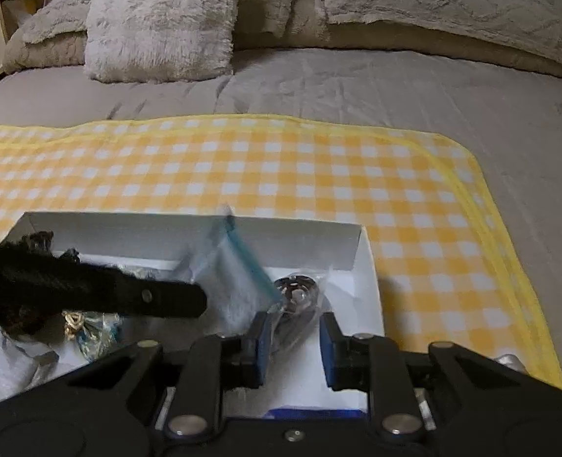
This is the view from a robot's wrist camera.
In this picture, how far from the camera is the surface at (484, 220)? That's 34 cm.
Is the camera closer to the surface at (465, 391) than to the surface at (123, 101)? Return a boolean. true
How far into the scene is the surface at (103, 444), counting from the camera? Maybe 5 cm.
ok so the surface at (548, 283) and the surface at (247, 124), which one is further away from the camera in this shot The surface at (247, 124), I'd say.
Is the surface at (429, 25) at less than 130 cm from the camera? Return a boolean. true
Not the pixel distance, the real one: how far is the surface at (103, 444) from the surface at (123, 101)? ~65 cm
